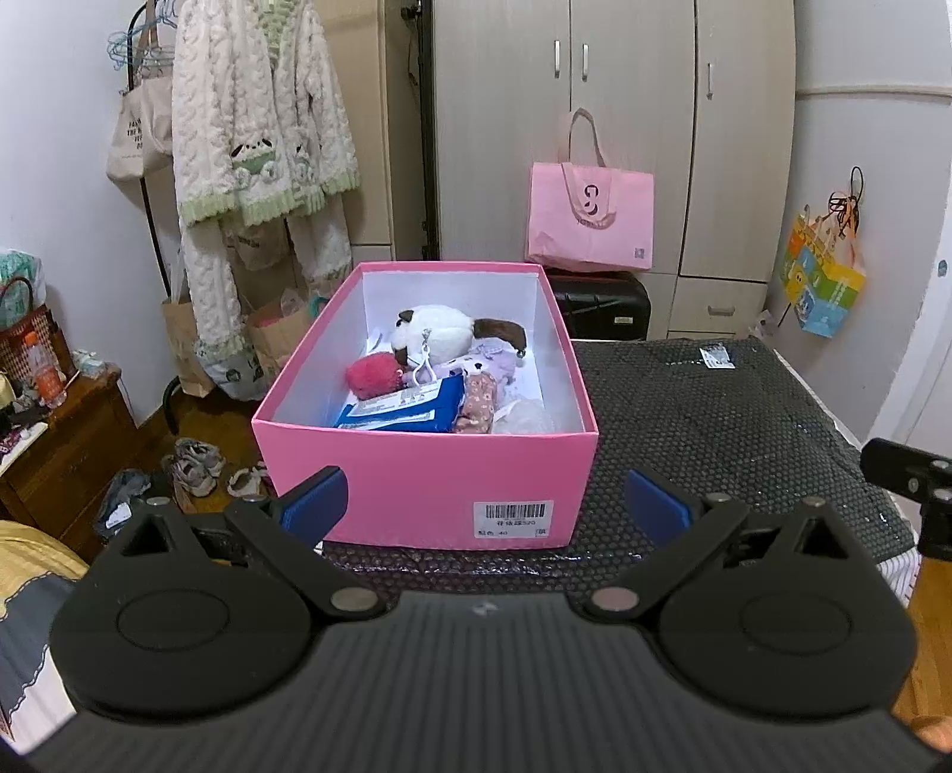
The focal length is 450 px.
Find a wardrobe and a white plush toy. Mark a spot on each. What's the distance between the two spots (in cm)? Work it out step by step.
Wardrobe: at (685, 87), depth ≈ 91.9 cm
White plush toy: at (447, 331), depth ≈ 43.4 cm
Difference in the image plane ≈ 92.3 cm
Depth difference = 91.9 - 43.4 = 48.5 cm
Distance = √(difference in the image plane² + depth difference²) = √(92.3² + 48.5²) = 104.3 cm
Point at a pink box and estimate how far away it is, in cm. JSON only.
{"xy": [417, 489], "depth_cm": 25.4}
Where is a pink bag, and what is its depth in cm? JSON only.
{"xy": [589, 216], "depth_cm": 102.6}
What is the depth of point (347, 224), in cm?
129.5
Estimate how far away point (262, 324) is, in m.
1.178
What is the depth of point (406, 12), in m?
1.048
